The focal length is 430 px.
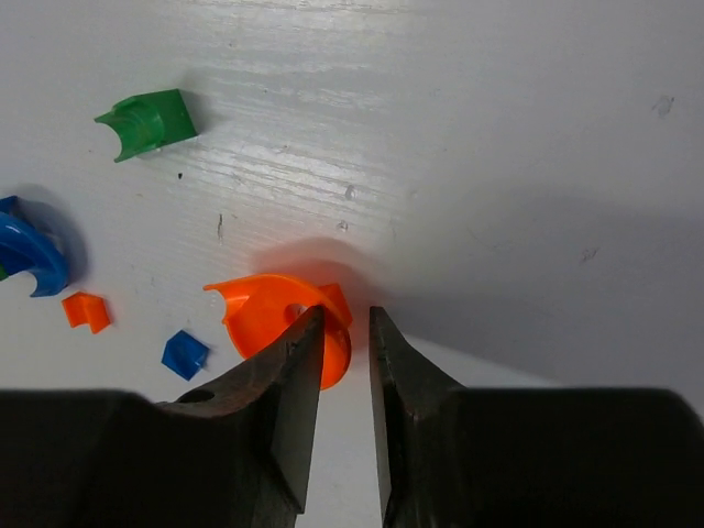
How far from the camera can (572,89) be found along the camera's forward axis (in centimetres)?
10.1

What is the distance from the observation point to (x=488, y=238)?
124 millimetres

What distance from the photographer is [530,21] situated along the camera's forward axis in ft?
0.321

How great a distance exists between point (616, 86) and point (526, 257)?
4.8 cm

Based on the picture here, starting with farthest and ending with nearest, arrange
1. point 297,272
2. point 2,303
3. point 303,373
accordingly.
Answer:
1. point 2,303
2. point 297,272
3. point 303,373

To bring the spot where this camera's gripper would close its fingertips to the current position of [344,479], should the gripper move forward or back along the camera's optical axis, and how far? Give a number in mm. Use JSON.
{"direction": "forward", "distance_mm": 51}

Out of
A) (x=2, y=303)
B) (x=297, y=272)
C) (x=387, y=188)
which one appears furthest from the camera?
(x=2, y=303)

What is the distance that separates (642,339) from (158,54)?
16.9 cm

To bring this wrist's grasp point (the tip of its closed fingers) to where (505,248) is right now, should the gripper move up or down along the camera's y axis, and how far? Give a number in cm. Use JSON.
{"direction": "up", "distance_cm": 2.2}

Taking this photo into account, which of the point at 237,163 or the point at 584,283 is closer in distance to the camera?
the point at 584,283

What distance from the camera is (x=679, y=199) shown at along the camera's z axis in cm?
10.3

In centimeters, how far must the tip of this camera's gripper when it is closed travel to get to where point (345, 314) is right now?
0.1

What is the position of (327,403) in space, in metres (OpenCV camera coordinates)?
(-0.014, 0.059, 0.179)

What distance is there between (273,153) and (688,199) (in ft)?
0.372

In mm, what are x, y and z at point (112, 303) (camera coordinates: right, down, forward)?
(-117, 20, 203)

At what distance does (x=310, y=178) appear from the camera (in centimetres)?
13.6

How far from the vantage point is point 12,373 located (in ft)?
0.903

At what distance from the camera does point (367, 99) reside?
0.389 feet

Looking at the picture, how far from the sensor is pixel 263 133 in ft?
0.442

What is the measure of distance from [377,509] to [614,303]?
0.484 feet

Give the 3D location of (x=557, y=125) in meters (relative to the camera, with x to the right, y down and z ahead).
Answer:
(0.048, -0.033, 0.105)

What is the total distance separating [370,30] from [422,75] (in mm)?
18

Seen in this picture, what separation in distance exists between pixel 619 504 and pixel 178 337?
7.57 inches

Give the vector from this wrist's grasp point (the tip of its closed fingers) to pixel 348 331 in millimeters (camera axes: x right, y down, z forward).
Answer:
(1, 6, -2)

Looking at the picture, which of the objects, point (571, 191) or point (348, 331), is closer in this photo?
point (571, 191)

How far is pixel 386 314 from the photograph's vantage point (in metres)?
0.135

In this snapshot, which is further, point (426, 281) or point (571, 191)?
point (426, 281)
